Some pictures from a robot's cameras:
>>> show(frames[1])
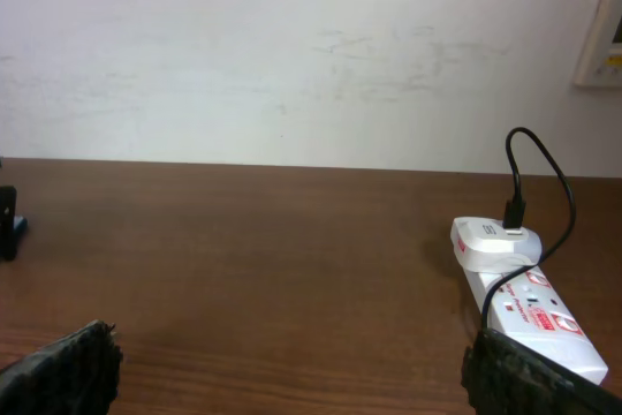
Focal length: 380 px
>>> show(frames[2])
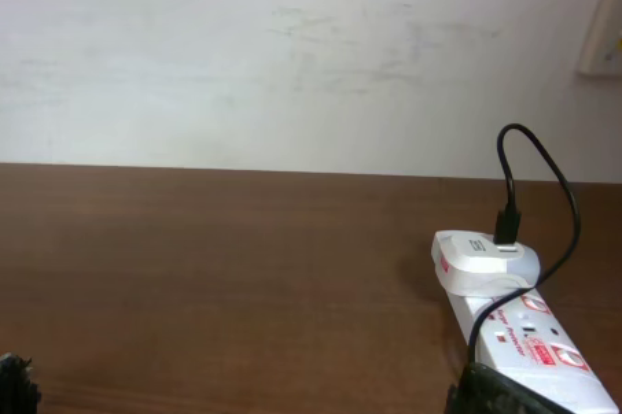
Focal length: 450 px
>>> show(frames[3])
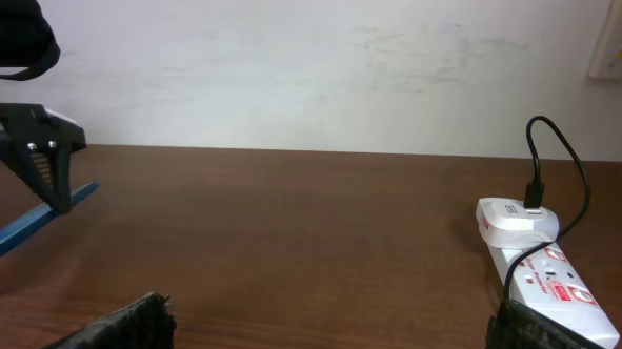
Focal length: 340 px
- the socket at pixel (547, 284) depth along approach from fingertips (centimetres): 16.7
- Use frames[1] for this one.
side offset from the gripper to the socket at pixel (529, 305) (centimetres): right: 19.1
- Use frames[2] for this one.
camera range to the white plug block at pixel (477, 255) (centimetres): 33.8
